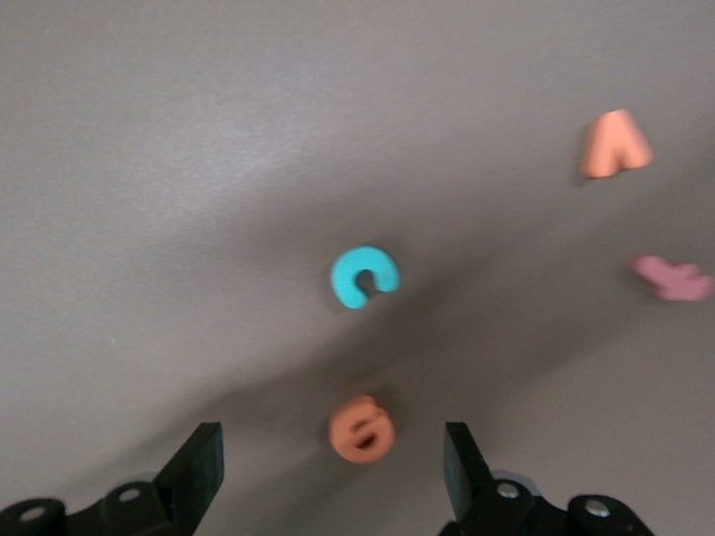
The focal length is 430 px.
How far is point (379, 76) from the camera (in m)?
0.162
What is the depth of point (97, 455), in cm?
17.6
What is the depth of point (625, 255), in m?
0.184
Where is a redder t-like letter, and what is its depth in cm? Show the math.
Position in the image: (671, 277)
Edges: (667, 299), (675, 262)
Apparent size = sqrt((675 - 667)^2 + (299 - 262)^2) = 38 px
Physical size: about 1.6 cm
Depth = focal length * physical size / apparent size = 430 * 1.6 / 38 = 18.1 cm
